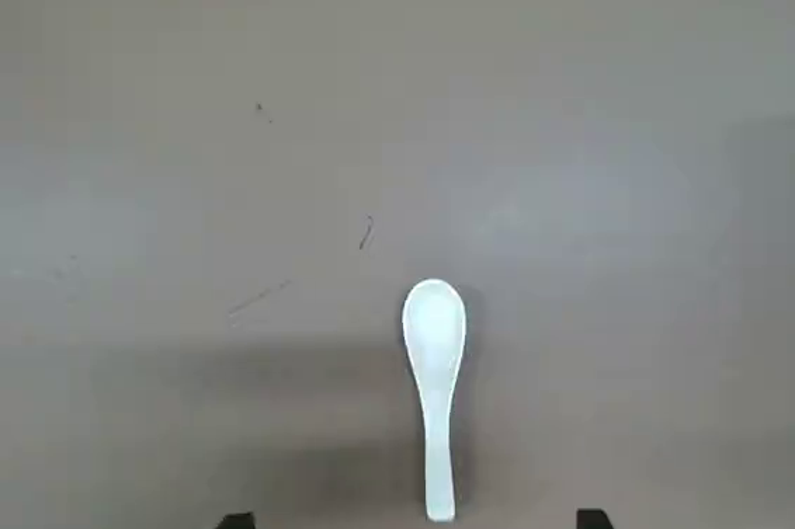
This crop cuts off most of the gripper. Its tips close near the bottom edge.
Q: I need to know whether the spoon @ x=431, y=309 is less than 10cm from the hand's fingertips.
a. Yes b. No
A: b
